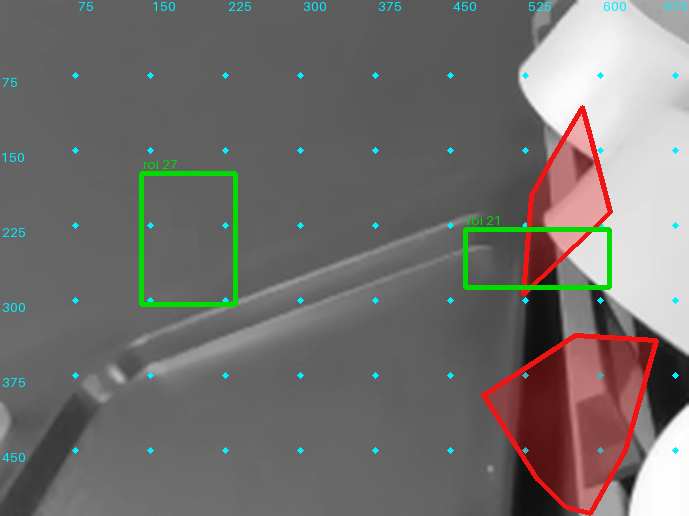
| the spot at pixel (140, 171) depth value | 70.0 cm. |
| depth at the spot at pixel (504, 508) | 35.4 cm. |
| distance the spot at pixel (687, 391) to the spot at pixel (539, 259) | 23.5 cm. |
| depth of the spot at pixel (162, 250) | 73.0 cm. |
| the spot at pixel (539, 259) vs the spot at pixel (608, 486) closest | The spot at pixel (608, 486). |
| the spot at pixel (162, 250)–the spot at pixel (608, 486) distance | 54.8 cm. |
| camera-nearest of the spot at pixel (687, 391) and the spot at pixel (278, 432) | The spot at pixel (687, 391). |
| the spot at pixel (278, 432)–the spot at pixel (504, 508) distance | 17.0 cm. |
